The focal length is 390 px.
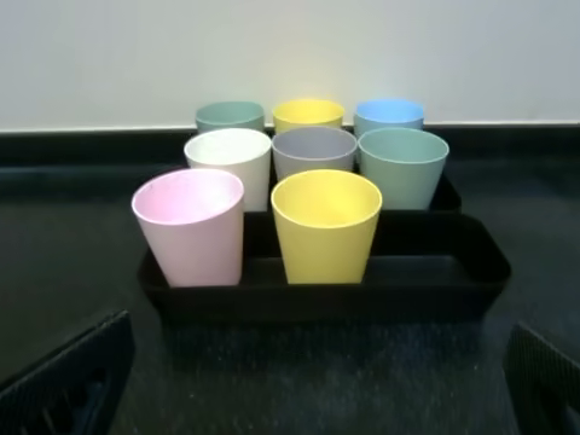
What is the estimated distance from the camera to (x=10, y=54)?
17.29 inches

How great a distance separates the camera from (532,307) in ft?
0.940

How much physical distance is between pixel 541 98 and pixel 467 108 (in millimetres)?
89

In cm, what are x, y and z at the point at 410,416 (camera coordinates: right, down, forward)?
(6.9, 11.5, 22.3)

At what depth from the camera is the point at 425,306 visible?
26.7cm

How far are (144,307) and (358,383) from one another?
169 millimetres

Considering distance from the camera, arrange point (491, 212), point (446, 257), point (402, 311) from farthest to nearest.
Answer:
point (491, 212) → point (446, 257) → point (402, 311)

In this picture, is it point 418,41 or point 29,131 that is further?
point 29,131

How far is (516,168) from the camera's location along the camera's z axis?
471mm

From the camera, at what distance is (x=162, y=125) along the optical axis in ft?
1.581

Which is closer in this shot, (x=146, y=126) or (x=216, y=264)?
(x=216, y=264)

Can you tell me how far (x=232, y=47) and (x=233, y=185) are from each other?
0.729 ft

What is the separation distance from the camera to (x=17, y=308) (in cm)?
30.4

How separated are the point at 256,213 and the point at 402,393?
6.72 inches

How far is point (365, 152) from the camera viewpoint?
32.3 cm

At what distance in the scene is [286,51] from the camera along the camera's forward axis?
0.433 metres

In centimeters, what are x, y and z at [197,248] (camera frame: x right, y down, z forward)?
(-5.9, 2.0, 25.3)

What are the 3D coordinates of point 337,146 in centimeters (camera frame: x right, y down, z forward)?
(4.5, -6.6, 36.5)

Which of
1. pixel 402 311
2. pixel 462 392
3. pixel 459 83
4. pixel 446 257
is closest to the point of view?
pixel 462 392

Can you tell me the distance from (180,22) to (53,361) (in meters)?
0.426

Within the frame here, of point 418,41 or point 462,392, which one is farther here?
point 418,41

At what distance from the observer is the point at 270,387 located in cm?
24.2

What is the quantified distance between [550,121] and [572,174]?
7.1 cm
